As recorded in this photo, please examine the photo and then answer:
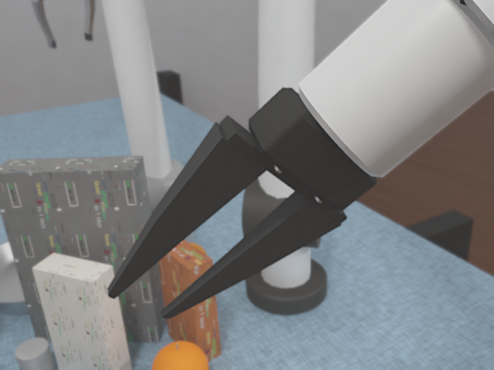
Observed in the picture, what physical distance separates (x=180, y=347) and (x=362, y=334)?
0.28 m

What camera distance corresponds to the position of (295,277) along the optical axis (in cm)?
80.6

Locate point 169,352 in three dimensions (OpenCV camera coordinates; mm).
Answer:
(-99, 215, 643)

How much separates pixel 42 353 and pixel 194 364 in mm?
215

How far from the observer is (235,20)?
12.499 ft

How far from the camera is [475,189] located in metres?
3.00

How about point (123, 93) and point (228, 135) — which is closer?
point (228, 135)

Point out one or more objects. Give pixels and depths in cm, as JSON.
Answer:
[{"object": "box", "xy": [198, 317], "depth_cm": 67.8}]

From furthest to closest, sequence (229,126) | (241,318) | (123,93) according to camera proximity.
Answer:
1. (123,93)
2. (241,318)
3. (229,126)

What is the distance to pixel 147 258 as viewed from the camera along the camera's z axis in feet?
0.88

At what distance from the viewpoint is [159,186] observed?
93.2cm

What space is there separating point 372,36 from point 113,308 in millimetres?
536

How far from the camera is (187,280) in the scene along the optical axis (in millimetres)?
657

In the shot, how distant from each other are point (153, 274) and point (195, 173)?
0.53 meters

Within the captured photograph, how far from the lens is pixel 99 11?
343.1 cm

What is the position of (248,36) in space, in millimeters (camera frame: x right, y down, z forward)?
(9, -1152, 3892)

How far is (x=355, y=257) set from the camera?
3.105 ft

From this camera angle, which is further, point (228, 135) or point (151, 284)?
point (151, 284)
